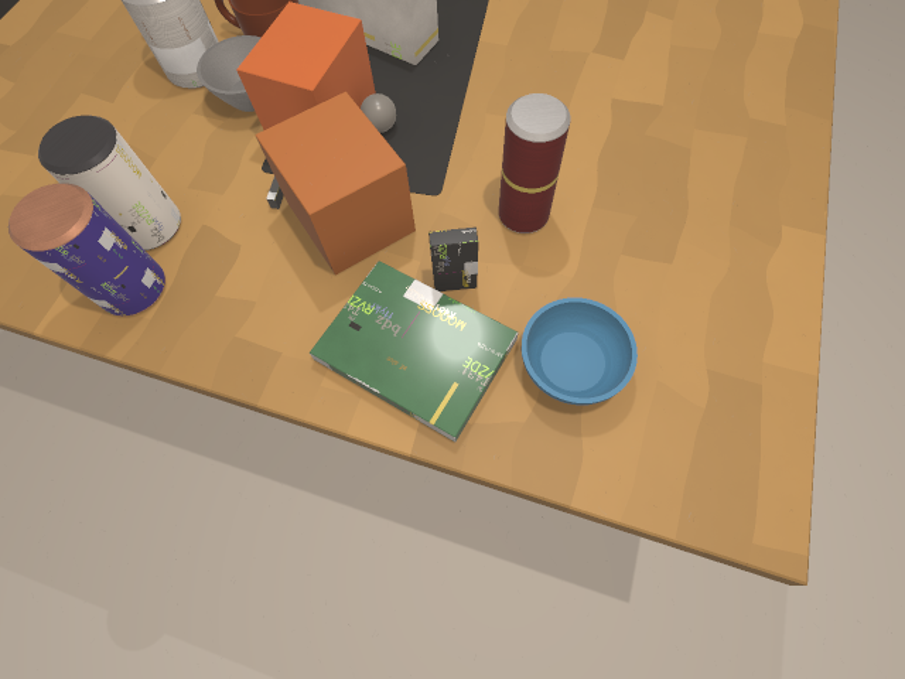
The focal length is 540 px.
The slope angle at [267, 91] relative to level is 90 deg.
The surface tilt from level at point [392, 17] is 90 deg.
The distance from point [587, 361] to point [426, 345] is 15 cm.
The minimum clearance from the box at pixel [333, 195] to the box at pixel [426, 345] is 2 cm.
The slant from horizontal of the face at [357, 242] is 90 deg.
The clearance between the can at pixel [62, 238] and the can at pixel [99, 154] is 1 cm.
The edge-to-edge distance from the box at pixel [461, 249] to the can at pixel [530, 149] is 6 cm.
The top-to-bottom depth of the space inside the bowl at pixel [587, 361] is 3 cm.
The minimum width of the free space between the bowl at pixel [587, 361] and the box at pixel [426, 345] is 1 cm.
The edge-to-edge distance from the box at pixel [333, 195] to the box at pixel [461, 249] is 6 cm.
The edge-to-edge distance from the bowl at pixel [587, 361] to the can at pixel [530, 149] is 10 cm.
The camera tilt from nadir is 24 deg.
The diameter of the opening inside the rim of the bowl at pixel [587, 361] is 9 cm.
